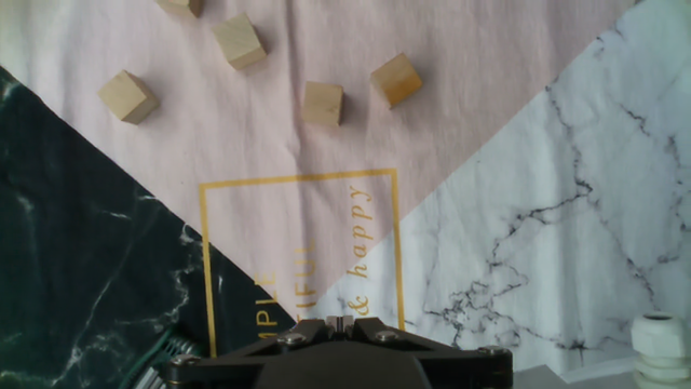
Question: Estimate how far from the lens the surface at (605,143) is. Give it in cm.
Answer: 42.3cm.

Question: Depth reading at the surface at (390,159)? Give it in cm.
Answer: 42.2cm.

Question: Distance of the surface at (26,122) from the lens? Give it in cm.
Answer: 41.8cm.

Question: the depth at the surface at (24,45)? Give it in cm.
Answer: 41.7cm.

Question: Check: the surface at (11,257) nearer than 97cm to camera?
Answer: Yes.

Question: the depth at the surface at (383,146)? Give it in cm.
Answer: 42.2cm.

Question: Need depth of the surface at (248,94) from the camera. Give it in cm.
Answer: 42.0cm.

